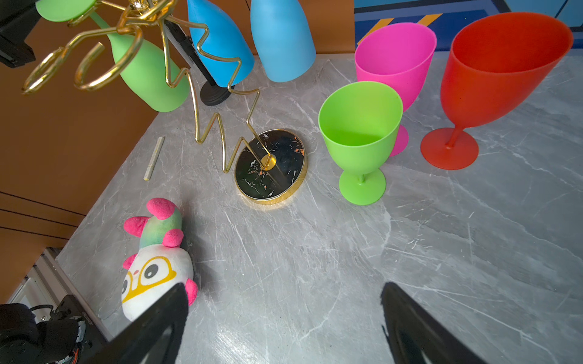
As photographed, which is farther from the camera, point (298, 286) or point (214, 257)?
point (214, 257)

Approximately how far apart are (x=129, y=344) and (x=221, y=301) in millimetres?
326

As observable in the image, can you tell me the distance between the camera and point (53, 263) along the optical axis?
53.2cm

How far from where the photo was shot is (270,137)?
0.441 metres

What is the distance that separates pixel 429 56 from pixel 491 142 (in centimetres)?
20.4

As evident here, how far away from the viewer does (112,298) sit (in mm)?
423

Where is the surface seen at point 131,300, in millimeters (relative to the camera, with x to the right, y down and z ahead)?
(-235, 180, 315)

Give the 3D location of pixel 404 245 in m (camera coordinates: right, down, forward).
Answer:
(0.171, 0.093, 0.292)

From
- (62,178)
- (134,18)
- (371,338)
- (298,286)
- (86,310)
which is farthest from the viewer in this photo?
(62,178)

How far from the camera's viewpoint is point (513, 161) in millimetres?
292

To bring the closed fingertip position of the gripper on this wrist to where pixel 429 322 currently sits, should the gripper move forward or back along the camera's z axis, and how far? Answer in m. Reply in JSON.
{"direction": "back", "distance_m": 0.027}

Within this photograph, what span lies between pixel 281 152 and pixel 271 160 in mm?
26

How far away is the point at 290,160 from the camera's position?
0.396 metres

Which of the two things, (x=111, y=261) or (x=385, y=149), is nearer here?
(x=385, y=149)

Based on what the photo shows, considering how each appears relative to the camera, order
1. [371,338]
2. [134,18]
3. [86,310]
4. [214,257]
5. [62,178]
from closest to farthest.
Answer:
1. [134,18]
2. [371,338]
3. [214,257]
4. [86,310]
5. [62,178]

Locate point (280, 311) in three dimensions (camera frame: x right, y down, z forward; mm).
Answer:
(-6, 192, 309)

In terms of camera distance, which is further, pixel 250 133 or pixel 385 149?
pixel 250 133

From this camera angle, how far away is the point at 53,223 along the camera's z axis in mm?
573

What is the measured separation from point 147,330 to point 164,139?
0.637 metres

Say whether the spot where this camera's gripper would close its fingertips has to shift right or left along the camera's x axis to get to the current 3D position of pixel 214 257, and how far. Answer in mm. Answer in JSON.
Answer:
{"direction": "left", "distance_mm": 130}

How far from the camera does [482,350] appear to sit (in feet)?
0.743

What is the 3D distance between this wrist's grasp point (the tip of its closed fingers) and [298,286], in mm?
248

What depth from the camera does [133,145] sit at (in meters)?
0.683

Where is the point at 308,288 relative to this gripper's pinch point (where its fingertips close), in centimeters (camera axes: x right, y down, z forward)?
(3.8, 10.9, 21.5)

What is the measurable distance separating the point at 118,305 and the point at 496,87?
25.91 inches

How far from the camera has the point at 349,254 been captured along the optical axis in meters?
0.310

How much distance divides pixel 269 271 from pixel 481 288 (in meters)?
0.280
